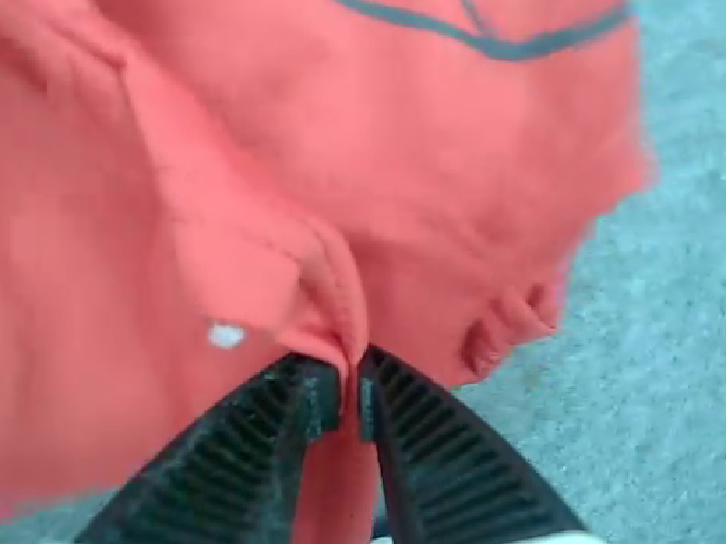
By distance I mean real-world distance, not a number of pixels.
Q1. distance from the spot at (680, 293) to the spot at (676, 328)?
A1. about 1.5 cm

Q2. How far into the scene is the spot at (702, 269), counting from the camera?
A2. about 22.5 cm

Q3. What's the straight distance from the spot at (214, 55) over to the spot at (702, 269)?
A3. about 18.4 cm

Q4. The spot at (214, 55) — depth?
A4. about 13.2 cm

